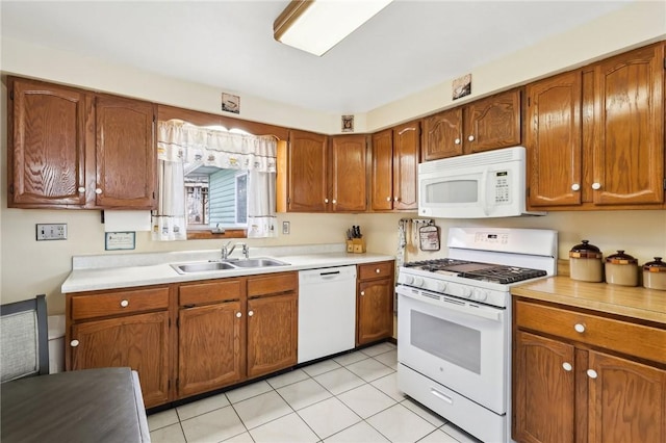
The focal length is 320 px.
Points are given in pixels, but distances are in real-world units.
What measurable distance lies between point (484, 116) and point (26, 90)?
9.77ft

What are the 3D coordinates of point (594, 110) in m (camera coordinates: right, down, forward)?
(1.45, -0.61, 1.78)

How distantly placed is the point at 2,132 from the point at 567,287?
3.57 m

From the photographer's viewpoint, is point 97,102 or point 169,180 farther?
point 169,180

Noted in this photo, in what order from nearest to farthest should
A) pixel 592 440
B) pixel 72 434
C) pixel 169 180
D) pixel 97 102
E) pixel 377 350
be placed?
1. pixel 72 434
2. pixel 592 440
3. pixel 97 102
4. pixel 169 180
5. pixel 377 350

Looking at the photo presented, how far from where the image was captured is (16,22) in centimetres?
176

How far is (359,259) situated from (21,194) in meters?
2.48

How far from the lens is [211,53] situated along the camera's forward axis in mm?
2064

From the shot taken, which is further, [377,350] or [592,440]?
[377,350]

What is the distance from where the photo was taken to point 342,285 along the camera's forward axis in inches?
115

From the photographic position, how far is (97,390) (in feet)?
3.50

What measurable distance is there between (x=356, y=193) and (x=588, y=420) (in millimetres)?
2368

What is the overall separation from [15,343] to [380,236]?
2.94 meters

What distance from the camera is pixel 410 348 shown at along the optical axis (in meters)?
2.29

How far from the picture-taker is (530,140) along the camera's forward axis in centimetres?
206

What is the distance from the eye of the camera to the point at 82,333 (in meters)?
1.86

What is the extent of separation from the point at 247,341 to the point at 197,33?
2.08 meters

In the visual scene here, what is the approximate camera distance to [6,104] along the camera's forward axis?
209 centimetres

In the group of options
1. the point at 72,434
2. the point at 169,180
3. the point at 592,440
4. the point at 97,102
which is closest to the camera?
the point at 72,434

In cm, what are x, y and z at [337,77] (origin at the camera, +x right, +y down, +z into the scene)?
(4, -109, 243)

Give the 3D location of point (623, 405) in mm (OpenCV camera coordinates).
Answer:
(1272, 803, 1406)

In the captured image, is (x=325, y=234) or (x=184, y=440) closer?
(x=184, y=440)

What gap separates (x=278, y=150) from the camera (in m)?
3.22
